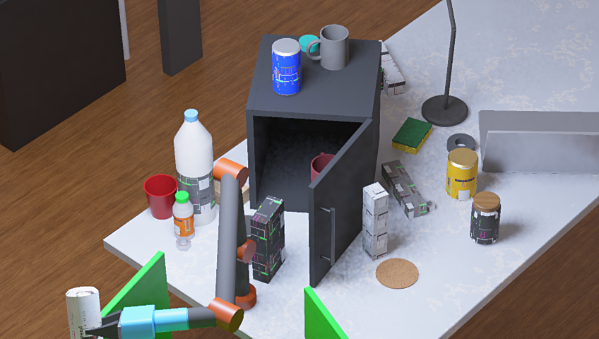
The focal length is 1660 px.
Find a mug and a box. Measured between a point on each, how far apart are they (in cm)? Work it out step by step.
Mug: pixel (331, 47), depth ≈ 385.9 cm
Box: pixel (375, 221), depth ≈ 377.4 cm
Difference in the image plane ≈ 41.2 cm
Depth difference = 385.9 - 377.4 = 8.5 cm
Total distance = √(difference in the image plane² + depth difference²) = √(41.2² + 8.5²) = 42.1 cm
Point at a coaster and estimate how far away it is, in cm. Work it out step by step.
Position in the image: (397, 273)
Edge pixels: (376, 273), (418, 273)
Size in the image = 418 - 376 = 42 px
Physical size ≈ 9.7 cm
Distance from the camera = focal length × physical size / size in the image = 1660 × 9.7 / 42 = 383.4 cm
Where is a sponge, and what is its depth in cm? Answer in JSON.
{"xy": [412, 135], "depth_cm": 415.3}
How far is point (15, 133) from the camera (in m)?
5.139
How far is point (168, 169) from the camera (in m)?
5.108
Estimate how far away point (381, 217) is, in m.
3.778
